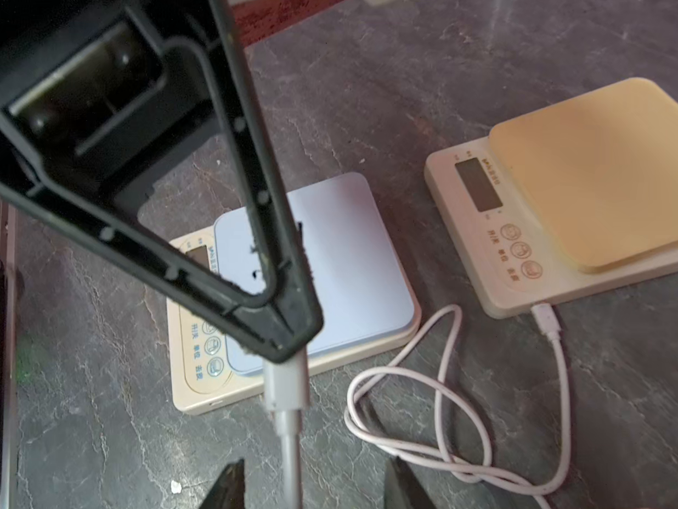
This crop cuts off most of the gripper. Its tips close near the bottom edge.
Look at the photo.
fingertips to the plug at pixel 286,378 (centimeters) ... 3.1
